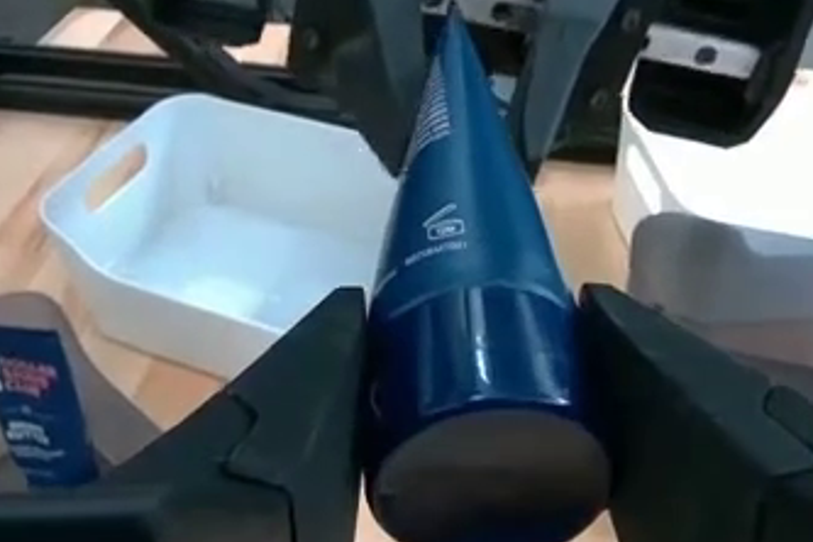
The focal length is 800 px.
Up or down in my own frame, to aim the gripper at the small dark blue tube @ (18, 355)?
Move the gripper down.
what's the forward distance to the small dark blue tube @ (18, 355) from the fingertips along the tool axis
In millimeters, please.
Still 165 millimeters.
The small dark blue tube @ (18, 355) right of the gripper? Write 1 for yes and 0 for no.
0
